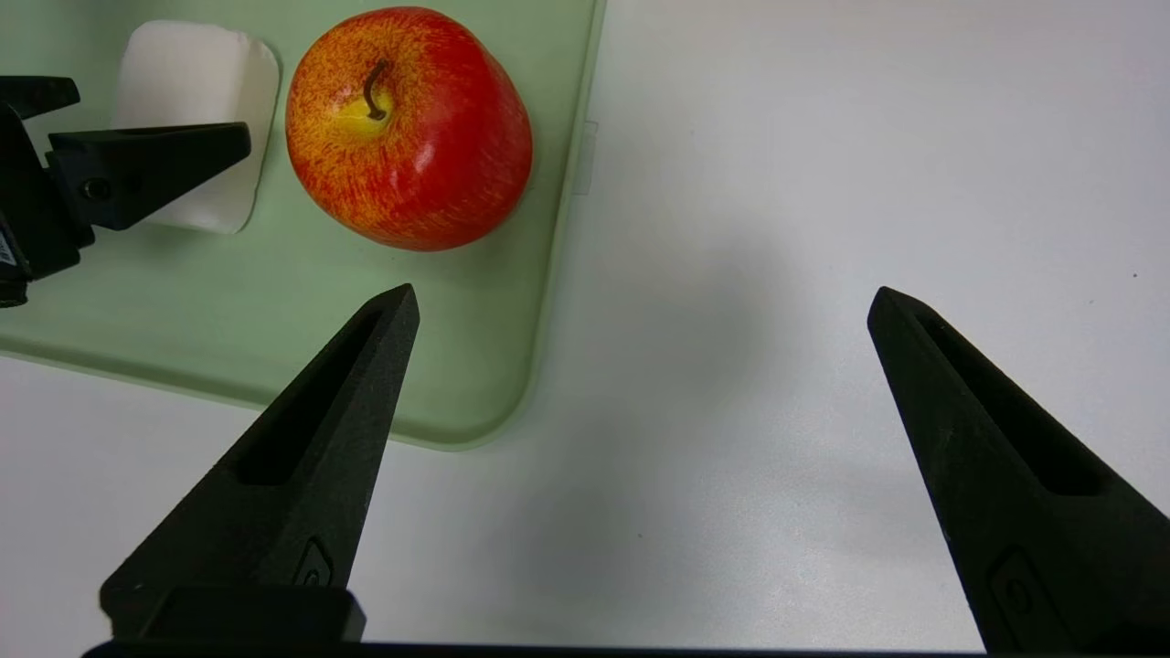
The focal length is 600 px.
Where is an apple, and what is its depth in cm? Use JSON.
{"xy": [408, 131], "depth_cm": 17.7}
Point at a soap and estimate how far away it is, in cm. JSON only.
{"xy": [196, 71], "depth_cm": 24.7}
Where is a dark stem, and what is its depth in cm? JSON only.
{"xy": [376, 115], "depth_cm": 19.2}
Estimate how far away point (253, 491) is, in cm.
7.3
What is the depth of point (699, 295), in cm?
22.9
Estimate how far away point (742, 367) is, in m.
0.22
